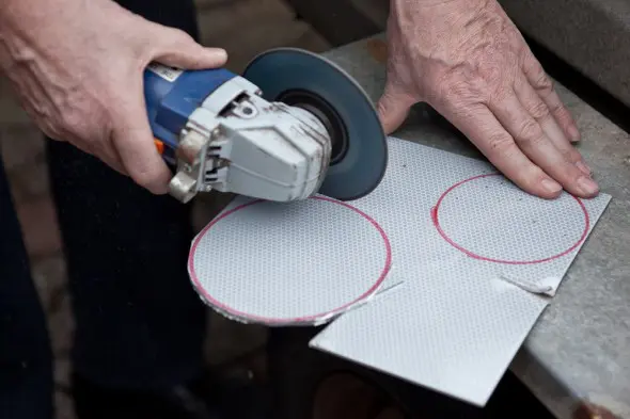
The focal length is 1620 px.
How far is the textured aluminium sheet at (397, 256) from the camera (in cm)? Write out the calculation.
Edges: (227, 203), (540, 314)
Real span ≈ 21.9 cm
Span in the image = sqrt((540 - 227)^2 + (314 - 203)^2) = 332 px
Depth = focal length * real span / span in the image = 1620 * 21.9 / 332 = 106.9 cm
